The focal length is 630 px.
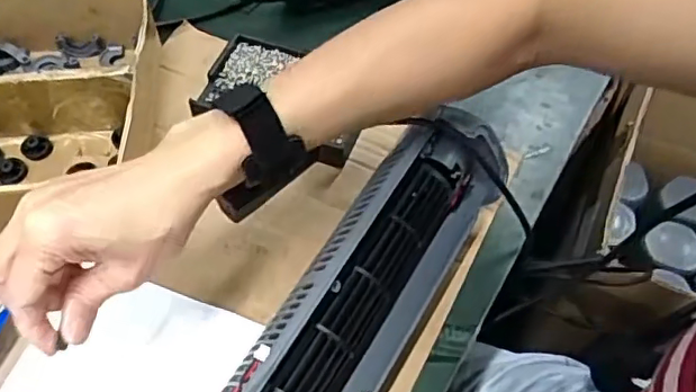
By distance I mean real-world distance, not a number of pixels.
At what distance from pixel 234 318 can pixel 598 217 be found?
1.742ft

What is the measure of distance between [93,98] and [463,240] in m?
0.296

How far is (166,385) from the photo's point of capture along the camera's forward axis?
403mm

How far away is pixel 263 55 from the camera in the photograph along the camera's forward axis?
533 millimetres

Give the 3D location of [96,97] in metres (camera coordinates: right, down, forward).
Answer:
(-0.193, -0.075, 0.466)

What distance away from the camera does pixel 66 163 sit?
48.7cm

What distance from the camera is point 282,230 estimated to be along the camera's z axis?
467 mm

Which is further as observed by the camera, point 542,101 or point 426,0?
point 542,101

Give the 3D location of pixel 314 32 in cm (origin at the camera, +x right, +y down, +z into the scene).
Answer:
(-3.4, -15.8, 61.1)

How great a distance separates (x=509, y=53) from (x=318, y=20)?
0.285 meters

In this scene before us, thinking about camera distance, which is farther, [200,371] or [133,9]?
[133,9]

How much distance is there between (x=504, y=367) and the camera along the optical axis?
0.618 metres

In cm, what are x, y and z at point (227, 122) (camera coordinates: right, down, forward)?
(-6.3, -3.8, 32.3)

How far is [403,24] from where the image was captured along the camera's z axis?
0.340m

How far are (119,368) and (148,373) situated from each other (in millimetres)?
20

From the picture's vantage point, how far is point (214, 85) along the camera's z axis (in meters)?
0.520

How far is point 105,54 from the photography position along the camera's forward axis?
53.9 centimetres

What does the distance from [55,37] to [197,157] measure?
30.3cm

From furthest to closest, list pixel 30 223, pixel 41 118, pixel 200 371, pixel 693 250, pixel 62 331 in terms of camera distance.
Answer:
pixel 693 250
pixel 41 118
pixel 200 371
pixel 62 331
pixel 30 223

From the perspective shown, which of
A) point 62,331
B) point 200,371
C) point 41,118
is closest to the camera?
point 62,331

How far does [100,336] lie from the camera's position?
409 millimetres

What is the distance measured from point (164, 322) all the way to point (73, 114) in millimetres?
188

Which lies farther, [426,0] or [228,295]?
[228,295]
